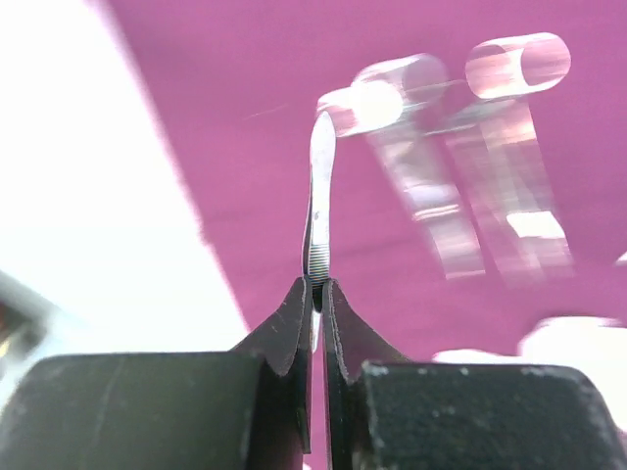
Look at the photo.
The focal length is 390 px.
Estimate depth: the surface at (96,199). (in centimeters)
Around 32.5cm
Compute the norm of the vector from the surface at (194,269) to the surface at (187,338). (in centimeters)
Around 7.9cm
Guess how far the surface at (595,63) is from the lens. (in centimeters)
Around 18.1cm
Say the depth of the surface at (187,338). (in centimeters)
Around 35.5cm
